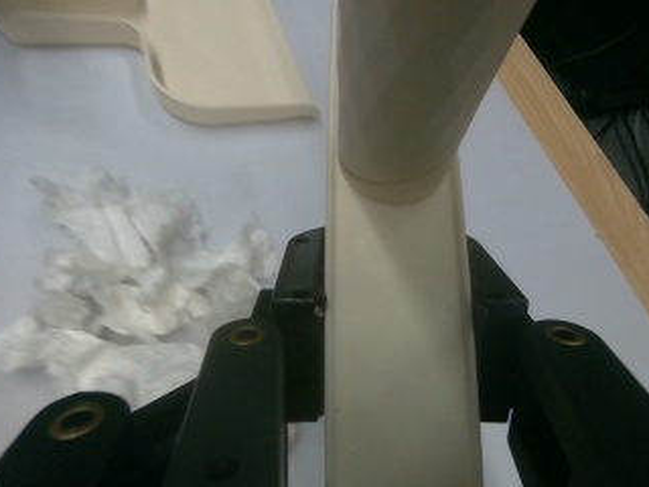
<question>So which is further, the point at (x=159, y=412) or the point at (x=615, y=287)?</question>
<answer>the point at (x=615, y=287)</answer>
<question>From where this photo was taken, how far away is the point at (x=520, y=246)? (in m)</question>
<answer>0.295 m</answer>
<question>Camera-to-point at (x=244, y=228) range? (in m)</question>
<answer>0.249 m</answer>
